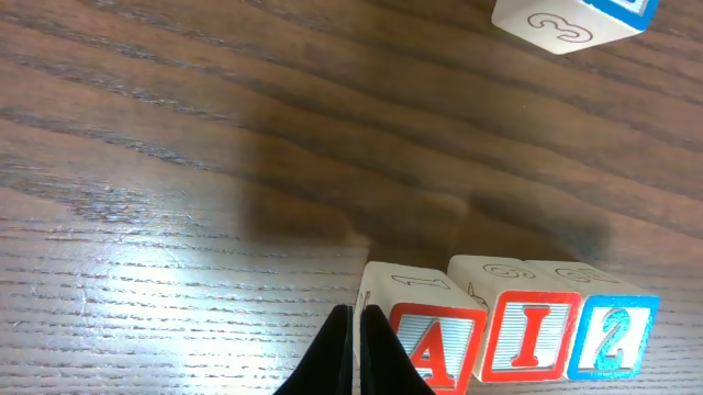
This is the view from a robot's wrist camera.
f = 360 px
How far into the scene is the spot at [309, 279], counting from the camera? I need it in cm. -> Close to 12 cm.
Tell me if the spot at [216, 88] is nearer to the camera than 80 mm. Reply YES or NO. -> NO.
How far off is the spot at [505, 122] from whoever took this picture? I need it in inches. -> 5 in, roughly.
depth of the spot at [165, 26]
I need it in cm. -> Around 10 cm.
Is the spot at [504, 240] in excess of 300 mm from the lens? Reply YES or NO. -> NO.
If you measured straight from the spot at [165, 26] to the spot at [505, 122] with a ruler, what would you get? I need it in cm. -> About 11 cm.
